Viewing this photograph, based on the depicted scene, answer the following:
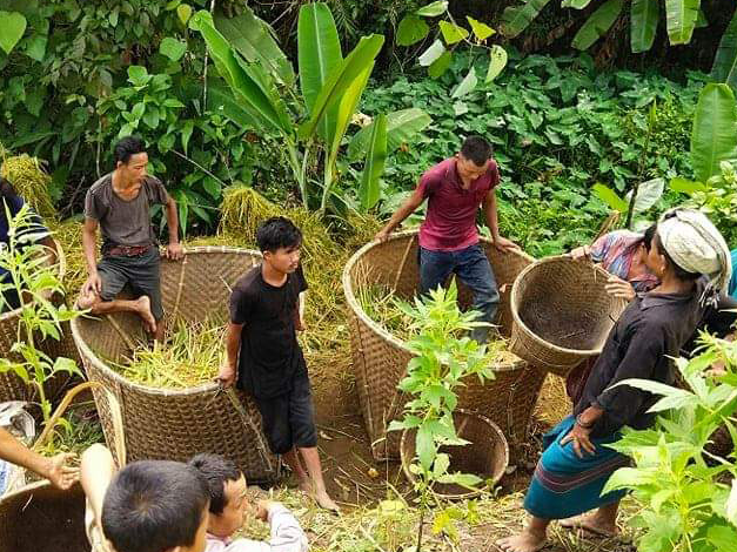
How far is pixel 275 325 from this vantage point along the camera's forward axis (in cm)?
312

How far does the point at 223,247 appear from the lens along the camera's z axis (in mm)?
4140

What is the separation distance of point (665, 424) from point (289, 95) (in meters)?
3.53

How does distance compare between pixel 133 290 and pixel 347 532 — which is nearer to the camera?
pixel 347 532

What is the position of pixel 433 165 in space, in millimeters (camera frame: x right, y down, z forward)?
(427, -738, 5462)

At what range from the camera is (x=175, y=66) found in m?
4.51

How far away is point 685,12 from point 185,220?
3.70m

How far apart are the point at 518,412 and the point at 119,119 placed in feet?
8.38

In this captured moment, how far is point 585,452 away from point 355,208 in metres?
2.56

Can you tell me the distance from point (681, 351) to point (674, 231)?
1.41 ft

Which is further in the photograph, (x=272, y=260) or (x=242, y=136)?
(x=242, y=136)

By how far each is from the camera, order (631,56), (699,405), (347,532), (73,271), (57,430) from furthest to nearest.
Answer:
(631,56)
(73,271)
(57,430)
(347,532)
(699,405)

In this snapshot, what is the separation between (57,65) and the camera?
4317 mm

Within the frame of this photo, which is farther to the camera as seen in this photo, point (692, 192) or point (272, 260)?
point (692, 192)

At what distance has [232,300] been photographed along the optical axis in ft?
9.96

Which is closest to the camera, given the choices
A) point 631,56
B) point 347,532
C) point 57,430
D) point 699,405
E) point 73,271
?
point 699,405

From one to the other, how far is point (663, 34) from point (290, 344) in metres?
5.41

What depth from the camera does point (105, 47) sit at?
441cm

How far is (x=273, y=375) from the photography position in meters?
3.21

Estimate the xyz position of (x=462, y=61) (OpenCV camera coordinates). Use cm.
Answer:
(74, -170, 653)

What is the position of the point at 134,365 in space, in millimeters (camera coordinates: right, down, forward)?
(-1085, 417, 3776)

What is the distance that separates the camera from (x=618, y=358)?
2458 mm

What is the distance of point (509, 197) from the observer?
5376mm
